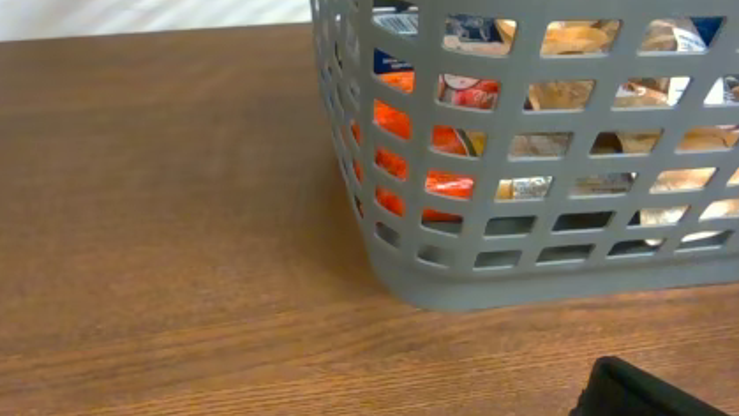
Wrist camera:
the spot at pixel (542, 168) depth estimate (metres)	0.247
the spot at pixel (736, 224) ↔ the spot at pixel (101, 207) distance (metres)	0.359
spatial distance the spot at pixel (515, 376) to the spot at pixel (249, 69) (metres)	0.356
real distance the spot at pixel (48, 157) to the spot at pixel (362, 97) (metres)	0.272
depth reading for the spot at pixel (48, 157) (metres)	0.390
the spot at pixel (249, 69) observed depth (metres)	0.515
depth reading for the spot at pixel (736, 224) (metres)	0.303
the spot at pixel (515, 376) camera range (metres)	0.291
